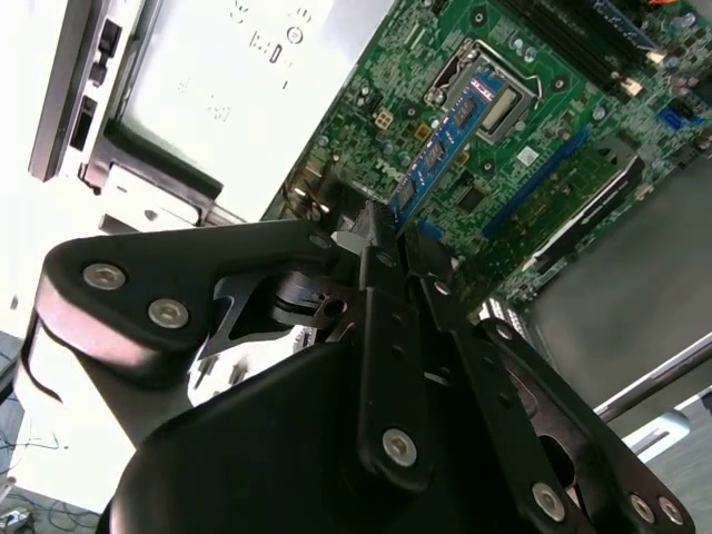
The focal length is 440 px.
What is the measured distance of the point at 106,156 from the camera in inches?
7.79

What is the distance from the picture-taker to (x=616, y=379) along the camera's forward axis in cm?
30.0

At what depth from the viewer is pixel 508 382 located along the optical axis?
0.309ft

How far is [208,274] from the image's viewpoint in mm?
88

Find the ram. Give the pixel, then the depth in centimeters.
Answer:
(447, 136), 15.1 centimeters

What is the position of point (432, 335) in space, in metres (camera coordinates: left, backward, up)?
(-0.019, -0.110, -0.018)

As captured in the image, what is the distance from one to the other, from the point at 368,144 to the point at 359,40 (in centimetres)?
16.7

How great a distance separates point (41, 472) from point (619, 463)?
2363 mm

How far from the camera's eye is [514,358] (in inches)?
4.45

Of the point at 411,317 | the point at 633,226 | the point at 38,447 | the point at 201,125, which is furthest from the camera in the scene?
the point at 38,447

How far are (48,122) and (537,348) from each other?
364 millimetres

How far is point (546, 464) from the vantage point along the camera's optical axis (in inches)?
3.01

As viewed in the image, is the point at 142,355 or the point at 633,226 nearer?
the point at 142,355

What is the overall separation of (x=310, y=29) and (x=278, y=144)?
0.050 m

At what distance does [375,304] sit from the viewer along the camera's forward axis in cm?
9.8

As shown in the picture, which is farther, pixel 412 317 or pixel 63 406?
pixel 412 317

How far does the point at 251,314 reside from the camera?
0.111 m

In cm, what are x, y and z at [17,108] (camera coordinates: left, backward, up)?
(14.5, -18.8, 6.7)
